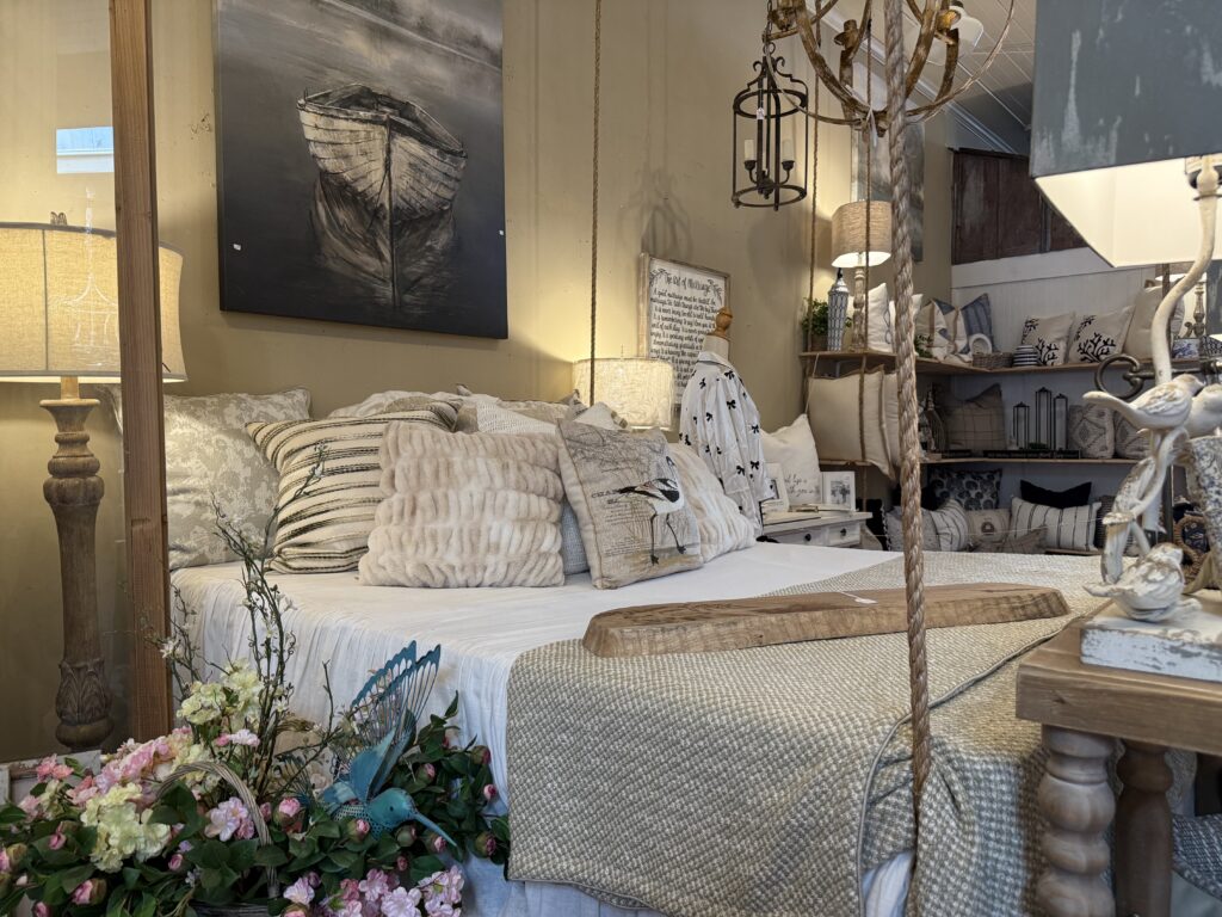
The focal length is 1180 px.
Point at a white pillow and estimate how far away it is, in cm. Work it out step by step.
Pixel: (464, 511)
Edges: (376, 518), (557, 504)
Size in the image = sqrt((557 - 376)**2 + (518 - 504)**2) = 182 px
Actual size ~ 44.2 cm
Depth = focal length * actual size / size in the image = 1180 * 44.2 / 182 = 286.6 cm
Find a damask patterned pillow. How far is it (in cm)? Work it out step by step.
Pixel: (216, 468)
Edges: (192, 566), (234, 395)
Size in the image = sqrt((234 - 192)**2 + (566 - 395)**2) = 176 px
Actual size ~ 45.7 cm
Depth = focal length * actual size / size in the image = 1180 * 45.7 / 176 = 306.4 cm
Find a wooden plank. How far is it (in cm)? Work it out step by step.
Pixel: (807, 616)
Edges: (587, 634), (1063, 598)
Size in the image = sqrt((1063 - 587)**2 + (634 - 598)**2) = 477 px
Actual size ~ 93.9 cm
Depth = focal length * actual size / size in the image = 1180 * 93.9 / 477 = 232.3 cm
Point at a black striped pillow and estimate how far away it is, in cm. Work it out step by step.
Pixel: (339, 485)
Edges: (275, 567), (437, 401)
Size in the image = sqrt((437 - 275)**2 + (567 - 401)**2) = 232 px
Actual size ~ 59.8 cm
Depth = focal length * actual size / size in the image = 1180 * 59.8 / 232 = 304.2 cm
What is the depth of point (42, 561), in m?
2.421
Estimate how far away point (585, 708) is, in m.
2.056
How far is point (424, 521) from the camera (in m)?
2.848
